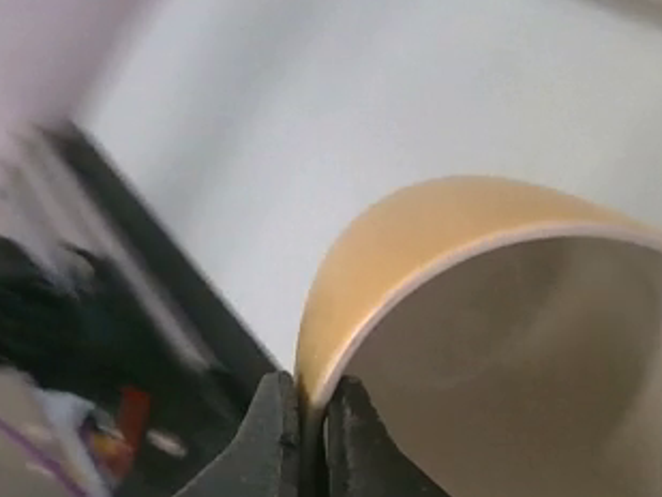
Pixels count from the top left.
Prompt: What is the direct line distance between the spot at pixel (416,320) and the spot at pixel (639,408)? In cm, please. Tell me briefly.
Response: Around 5.2 cm.

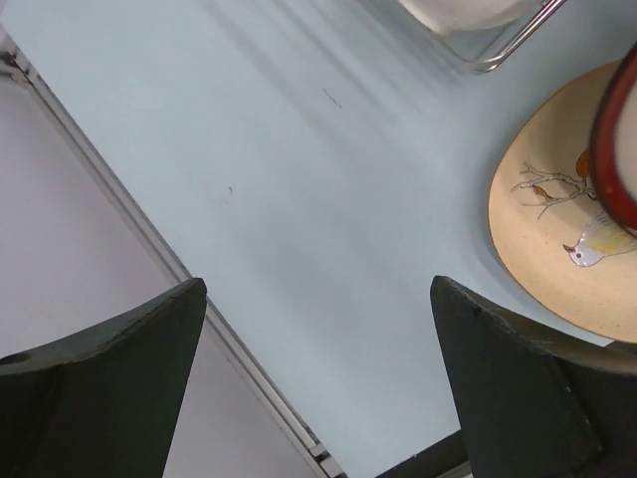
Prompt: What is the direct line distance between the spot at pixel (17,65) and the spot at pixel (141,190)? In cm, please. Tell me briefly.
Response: Around 22.8 cm.

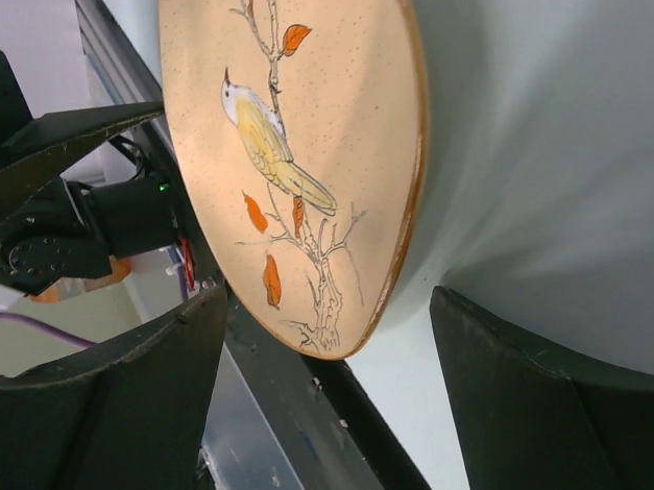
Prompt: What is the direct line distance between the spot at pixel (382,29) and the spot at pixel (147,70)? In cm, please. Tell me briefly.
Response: Around 30.4 cm.

